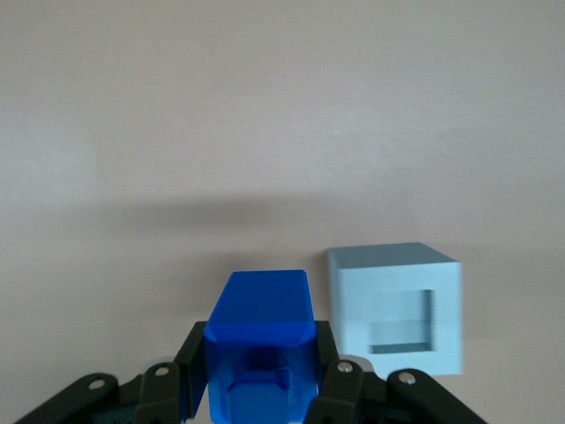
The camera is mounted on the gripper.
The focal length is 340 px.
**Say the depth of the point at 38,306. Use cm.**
The camera is 34.4 cm from the point at 38,306.

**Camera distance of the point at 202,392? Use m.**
Looks like 0.131 m.

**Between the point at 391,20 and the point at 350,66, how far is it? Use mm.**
Roughly 56 mm in a straight line.

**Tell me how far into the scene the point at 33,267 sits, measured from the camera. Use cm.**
Close to 34.0 cm.

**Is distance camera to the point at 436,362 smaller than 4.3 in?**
No.

